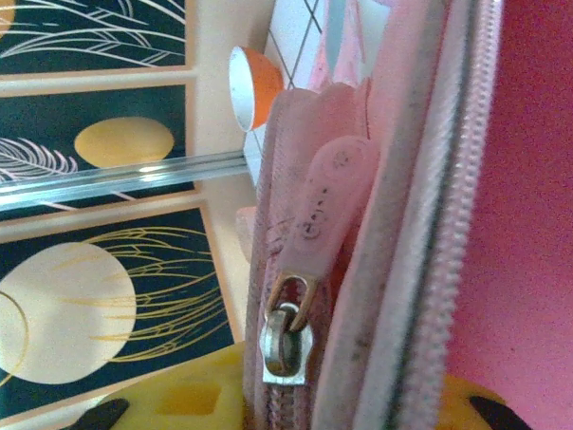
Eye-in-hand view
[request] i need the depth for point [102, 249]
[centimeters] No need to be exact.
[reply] Close to 74 centimeters.
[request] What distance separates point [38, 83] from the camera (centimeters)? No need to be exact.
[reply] It's about 55 centimeters away.
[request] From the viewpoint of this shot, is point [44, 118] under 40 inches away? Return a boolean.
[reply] True
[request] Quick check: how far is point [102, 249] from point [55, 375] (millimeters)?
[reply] About 236 millimeters apart.
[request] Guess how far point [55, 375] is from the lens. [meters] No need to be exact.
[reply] The depth is 0.63 meters.
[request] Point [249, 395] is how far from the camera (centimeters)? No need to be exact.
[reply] Maybe 7 centimeters.
